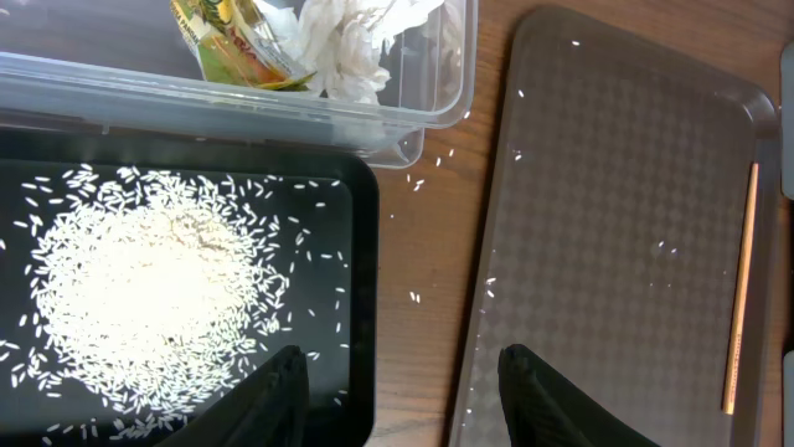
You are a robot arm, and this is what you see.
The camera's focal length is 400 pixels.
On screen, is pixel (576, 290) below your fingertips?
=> No.
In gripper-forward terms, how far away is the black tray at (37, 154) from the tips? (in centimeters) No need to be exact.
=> 16 centimeters.
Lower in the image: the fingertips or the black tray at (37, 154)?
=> The fingertips.
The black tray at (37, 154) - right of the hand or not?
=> No.
